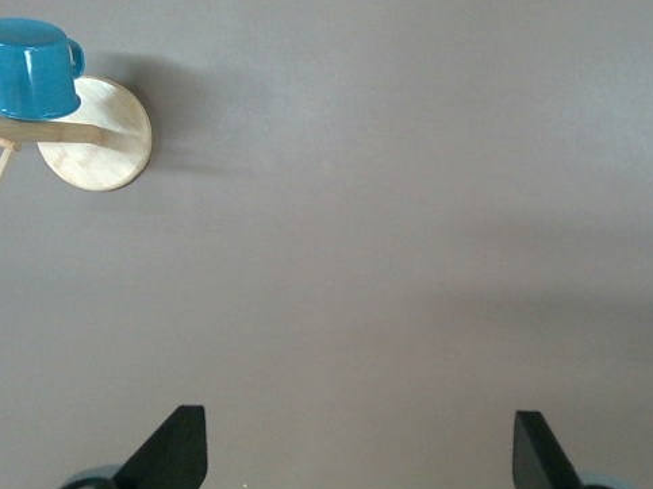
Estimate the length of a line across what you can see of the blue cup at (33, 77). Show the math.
Real span ≈ 9.0 cm
Edges: (33, 19), (33, 119)
Span in pixels = 119 − 19 = 100 px
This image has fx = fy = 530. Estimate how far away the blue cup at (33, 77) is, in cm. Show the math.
Depth = focal length × real span ÷ span in pixels = 530 × 9.0 ÷ 100 = 47.7 cm
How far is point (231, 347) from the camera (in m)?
0.663
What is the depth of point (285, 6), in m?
0.592
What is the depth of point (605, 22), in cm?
59.8
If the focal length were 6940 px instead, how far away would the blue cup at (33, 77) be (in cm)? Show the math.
Depth = focal length × real span ÷ span in pixels = 6940 × 9.0 ÷ 100 = 624.6 cm
